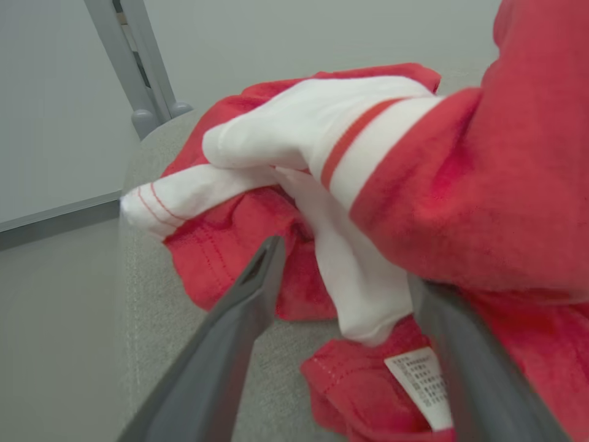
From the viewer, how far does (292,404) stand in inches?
5.16

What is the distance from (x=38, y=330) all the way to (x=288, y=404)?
0.63m

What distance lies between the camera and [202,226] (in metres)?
0.15

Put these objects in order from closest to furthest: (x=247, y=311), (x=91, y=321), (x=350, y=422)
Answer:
(x=247, y=311) → (x=350, y=422) → (x=91, y=321)

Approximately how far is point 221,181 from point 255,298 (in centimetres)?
7.1

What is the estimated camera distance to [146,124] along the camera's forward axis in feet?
2.00

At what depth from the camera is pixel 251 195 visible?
14.1 centimetres

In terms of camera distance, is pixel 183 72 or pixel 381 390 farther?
pixel 183 72

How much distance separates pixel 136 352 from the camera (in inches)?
7.12

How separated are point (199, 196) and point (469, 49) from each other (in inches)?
36.12

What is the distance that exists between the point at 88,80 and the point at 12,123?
0.14 metres

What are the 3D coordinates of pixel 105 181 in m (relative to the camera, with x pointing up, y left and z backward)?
(0.082, 0.389, -0.666)

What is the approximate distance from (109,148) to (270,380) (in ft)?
2.09

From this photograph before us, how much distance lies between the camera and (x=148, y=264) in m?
0.21

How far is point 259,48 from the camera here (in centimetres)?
59.4

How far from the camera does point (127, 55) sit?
537mm

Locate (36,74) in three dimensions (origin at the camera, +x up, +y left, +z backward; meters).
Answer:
(0.234, 0.411, -0.511)

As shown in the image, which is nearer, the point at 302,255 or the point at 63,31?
the point at 302,255

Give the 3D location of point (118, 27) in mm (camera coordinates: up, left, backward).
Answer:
(313, 284, -509)

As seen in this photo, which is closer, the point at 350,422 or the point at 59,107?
the point at 350,422

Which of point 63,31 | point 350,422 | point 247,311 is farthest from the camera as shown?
point 63,31

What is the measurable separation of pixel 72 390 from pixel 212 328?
57.5 centimetres

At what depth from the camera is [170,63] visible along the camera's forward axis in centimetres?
56.4
